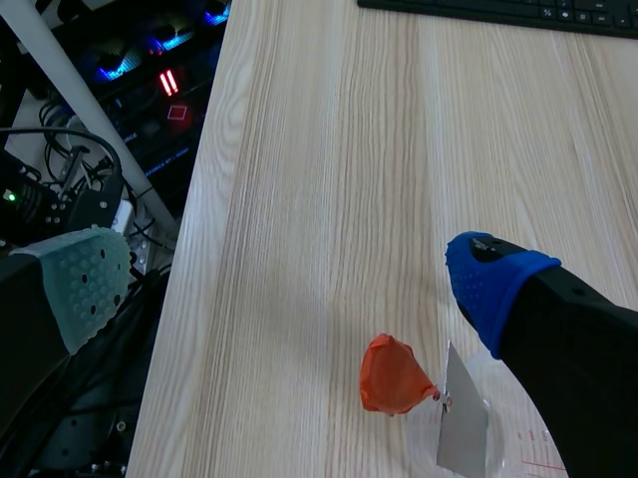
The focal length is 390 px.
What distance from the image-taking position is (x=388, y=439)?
0.253 metres

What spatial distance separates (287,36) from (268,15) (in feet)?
0.129

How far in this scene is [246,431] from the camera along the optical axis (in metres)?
0.253

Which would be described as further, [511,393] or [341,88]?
[341,88]

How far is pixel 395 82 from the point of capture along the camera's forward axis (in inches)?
15.06

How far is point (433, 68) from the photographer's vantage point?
0.392m

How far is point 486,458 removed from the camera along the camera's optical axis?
24.9 cm

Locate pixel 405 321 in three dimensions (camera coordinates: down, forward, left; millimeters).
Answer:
(62, 286, -58)

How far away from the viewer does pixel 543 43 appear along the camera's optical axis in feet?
1.350

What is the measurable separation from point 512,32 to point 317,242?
0.327 m

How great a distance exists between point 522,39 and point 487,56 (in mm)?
51

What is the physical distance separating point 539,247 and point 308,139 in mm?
215

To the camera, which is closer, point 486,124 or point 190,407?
point 190,407

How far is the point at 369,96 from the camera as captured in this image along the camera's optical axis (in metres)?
0.374

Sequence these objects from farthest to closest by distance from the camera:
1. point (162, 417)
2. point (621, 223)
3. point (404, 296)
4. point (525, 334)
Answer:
point (621, 223) → point (404, 296) → point (162, 417) → point (525, 334)

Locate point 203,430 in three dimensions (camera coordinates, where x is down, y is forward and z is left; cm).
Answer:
(12.7, 25.2, 7.9)

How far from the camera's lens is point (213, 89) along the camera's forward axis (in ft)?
1.226

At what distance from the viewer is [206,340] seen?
0.276 m

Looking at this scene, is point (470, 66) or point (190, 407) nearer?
point (190, 407)

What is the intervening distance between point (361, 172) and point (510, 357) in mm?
261

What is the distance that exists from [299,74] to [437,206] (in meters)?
0.189

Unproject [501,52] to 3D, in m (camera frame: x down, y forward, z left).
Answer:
(-0.194, 0.404, -0.185)

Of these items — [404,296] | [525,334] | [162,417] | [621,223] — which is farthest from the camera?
[621,223]
